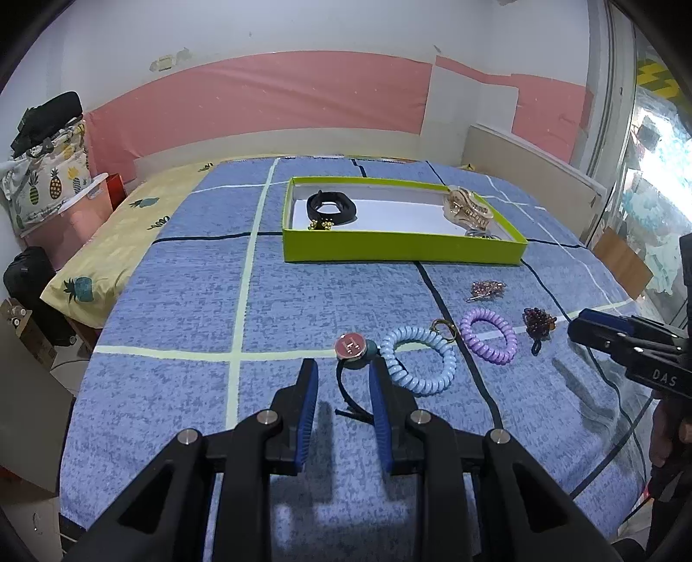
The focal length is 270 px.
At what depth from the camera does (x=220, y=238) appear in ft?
0.869

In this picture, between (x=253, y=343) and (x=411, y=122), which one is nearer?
(x=253, y=343)

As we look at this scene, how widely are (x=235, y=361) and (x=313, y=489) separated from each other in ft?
0.311

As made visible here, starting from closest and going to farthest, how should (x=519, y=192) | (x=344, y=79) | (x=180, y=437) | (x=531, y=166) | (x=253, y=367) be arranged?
(x=180, y=437) < (x=253, y=367) < (x=519, y=192) < (x=531, y=166) < (x=344, y=79)

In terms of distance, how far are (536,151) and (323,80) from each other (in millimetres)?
1077

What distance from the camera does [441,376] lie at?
15.7 centimetres

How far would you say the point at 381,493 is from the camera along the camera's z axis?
108 mm

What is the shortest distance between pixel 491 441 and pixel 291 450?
0.060m

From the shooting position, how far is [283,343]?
0.582 ft

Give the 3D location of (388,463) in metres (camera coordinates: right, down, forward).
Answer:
(0.013, 0.048, 0.065)

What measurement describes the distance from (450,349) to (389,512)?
0.376 feet

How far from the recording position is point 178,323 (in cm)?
17.9

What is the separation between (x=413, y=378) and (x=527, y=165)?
1.242 metres

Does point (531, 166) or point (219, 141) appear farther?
point (219, 141)

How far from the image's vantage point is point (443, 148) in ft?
4.314

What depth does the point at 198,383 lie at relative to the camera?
0.146 metres

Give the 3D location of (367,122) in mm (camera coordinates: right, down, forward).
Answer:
(137, -945, 1214)

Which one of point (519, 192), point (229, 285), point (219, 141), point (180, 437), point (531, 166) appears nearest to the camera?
point (180, 437)

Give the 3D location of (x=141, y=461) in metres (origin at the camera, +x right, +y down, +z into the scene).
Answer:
(-0.117, 0.095, 0.099)

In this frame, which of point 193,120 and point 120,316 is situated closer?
point 120,316

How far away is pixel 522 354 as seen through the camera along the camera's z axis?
0.586 ft

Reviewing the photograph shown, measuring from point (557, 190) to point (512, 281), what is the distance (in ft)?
3.018

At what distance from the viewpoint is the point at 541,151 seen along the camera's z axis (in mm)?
773
